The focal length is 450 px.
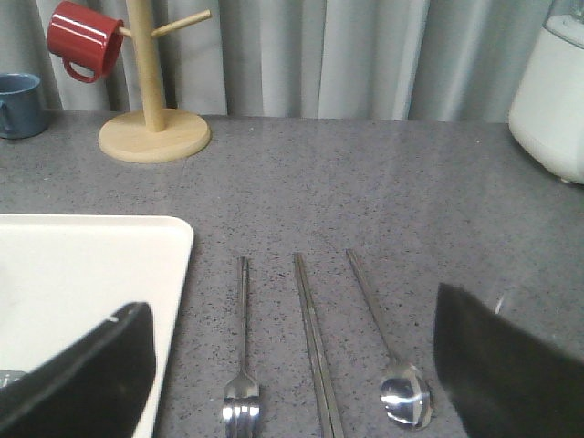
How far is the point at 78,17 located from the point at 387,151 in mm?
420

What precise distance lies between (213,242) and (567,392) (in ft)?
1.32

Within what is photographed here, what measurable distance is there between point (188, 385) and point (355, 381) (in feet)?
0.40

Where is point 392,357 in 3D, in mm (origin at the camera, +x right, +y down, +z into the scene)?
(81, 116, 352)

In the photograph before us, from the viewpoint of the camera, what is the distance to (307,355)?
0.35 metres

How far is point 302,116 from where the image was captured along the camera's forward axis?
0.72m

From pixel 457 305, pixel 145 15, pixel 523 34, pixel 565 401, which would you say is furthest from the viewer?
pixel 523 34

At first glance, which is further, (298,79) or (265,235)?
(298,79)

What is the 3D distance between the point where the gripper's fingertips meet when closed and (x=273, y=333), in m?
0.26

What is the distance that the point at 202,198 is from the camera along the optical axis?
1.692 feet

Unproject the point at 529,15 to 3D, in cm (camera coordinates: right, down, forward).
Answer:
(33.7, -27.0, 63.5)

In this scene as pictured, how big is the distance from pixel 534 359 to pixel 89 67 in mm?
581

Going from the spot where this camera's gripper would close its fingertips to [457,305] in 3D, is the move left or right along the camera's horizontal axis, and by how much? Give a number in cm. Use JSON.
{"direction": "right", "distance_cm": 3.5}

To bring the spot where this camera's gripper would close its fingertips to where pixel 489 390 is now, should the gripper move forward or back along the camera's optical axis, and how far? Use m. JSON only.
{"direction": "back", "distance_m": 0.028}

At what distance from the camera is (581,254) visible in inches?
18.31

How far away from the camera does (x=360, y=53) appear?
2.169 ft

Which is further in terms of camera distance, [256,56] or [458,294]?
[256,56]

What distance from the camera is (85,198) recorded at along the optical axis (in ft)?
1.65

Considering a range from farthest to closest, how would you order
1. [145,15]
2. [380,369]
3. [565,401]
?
[145,15], [380,369], [565,401]

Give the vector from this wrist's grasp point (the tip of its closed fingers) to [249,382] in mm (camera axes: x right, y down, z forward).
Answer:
(-31, 90, 201)

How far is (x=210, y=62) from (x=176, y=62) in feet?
0.17

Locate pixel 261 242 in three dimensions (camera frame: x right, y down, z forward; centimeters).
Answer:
(-2.8, 3.4, 45.7)

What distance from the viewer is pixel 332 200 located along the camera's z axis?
525mm

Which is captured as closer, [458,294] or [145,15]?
[458,294]

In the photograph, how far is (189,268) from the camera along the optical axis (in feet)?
1.38

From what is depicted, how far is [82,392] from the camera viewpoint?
0.08 metres

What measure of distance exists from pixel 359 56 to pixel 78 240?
0.46 m
